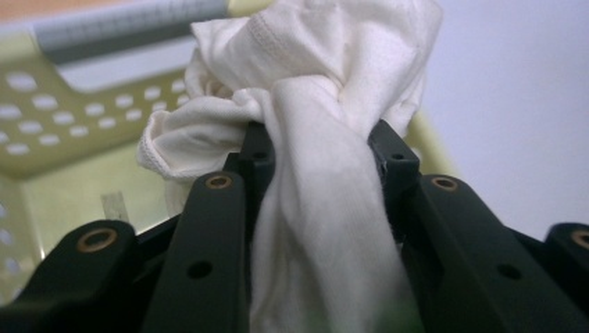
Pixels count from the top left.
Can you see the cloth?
Yep
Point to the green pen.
Green pen not visible
